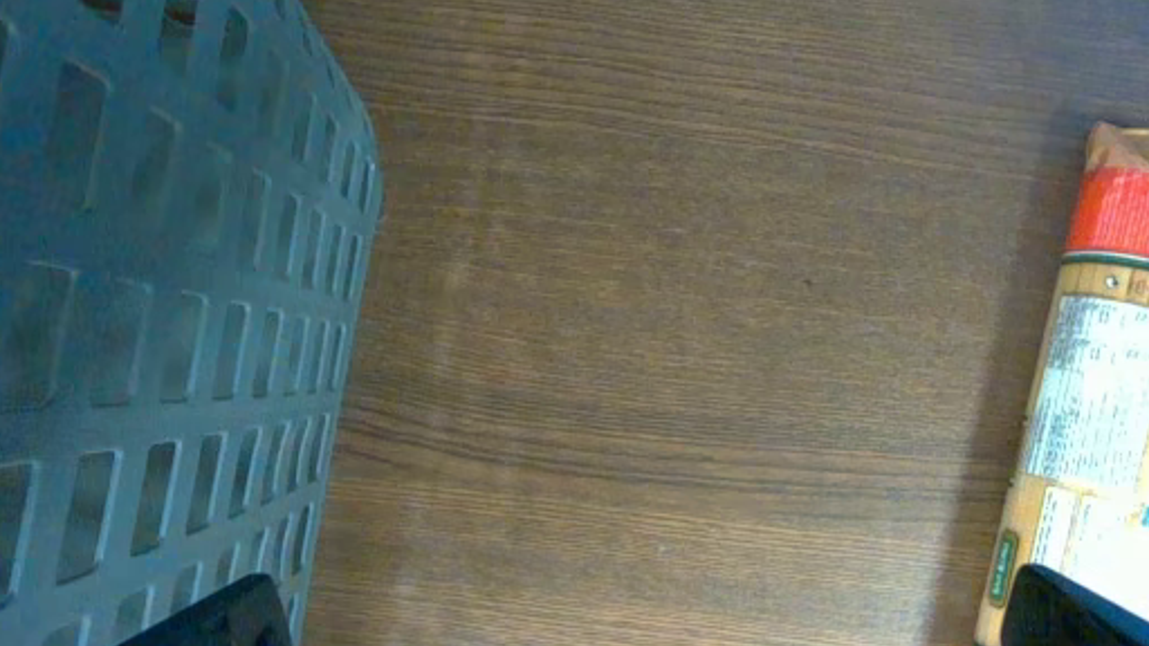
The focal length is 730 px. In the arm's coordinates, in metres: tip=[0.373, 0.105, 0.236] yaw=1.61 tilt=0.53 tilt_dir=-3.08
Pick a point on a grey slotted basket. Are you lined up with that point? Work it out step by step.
Grey slotted basket: at (158, 173)
Going straight down, the gripper lands at: (656, 464)
Gap right in the picture ≈ -0.122 m
Gap up in the picture ≈ 0.084 m
Picture right, in the arm's axes = (cos(yaw), sin(yaw)) = (cos(1.61), sin(1.61)) = (-0.039, 0.999)
Picture up, in the arm's axes = (-sin(yaw), cos(yaw)) = (-0.999, -0.039)
Move = gap right × picture right + gap up × picture up = -0.122 × (-0.039, 0.999) + 0.084 × (-0.999, -0.039) = (-0.079, -0.125) m
Goal = tip + move = (0.373, 0.105) + (-0.079, -0.125) = (0.294, -0.020) m
Length of the move = √((-0.079)² + (-0.125)²) = 0.148 m
Lined up (within 0.02 m)? 0.148 ≥ 0.02, so no
